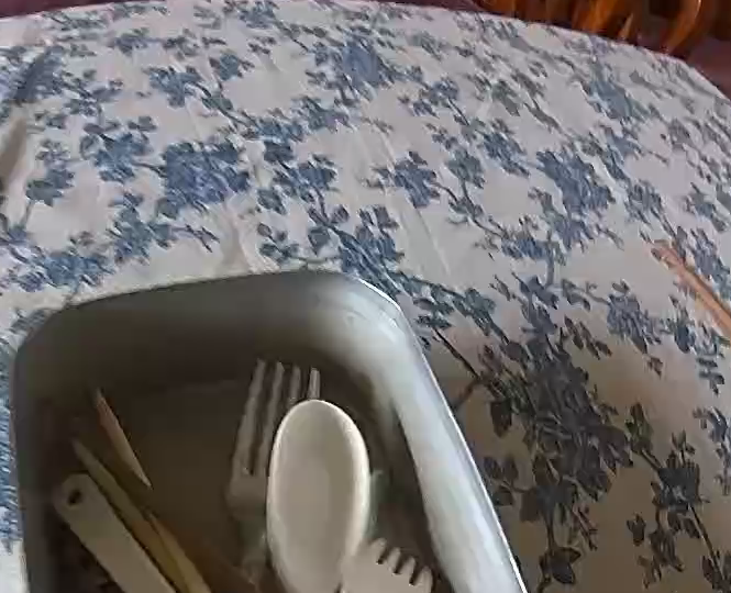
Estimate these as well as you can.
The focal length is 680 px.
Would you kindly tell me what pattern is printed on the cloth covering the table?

Blue flowers and leafy branches

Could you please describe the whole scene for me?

A grey, round-cornered container holding a white spoon, forks and other utensils sits at the lower left on a table. The table is covered with a pale cloth printed with blue flowers and leafy branches. Something thin and orange-brown lies at the right, and brown wooden shapes can be seen in the background at the top right.

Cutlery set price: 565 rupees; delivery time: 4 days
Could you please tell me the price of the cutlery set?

565 rupees

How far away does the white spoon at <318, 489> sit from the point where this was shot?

18.3 cm.

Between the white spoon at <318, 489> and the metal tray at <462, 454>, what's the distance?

4.2 cm.

